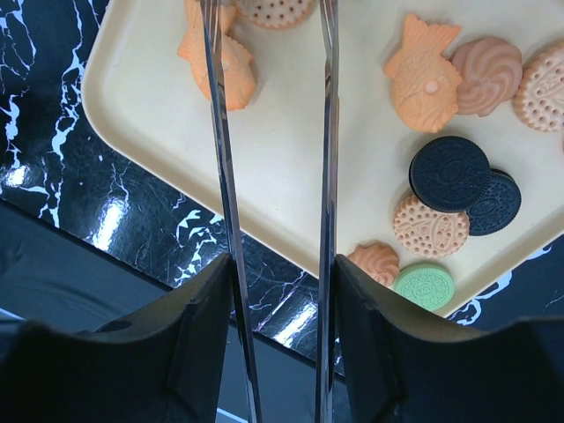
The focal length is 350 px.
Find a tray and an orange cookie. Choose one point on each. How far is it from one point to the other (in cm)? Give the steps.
Tray: pixel (145, 106), depth: about 22.3 cm
Orange cookie: pixel (432, 233), depth: about 22.9 cm
Difference in the image plane: about 20.6 cm
Depth difference = 22.9 - 22.3 = 0.6 cm
Total distance = sqrt(difference in the image plane^2 + depth difference^2) = sqrt(20.6^2 + 0.6^2) = 20.6 cm
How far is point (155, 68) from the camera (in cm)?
21.1
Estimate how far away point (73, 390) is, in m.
0.043
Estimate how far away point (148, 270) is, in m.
0.295
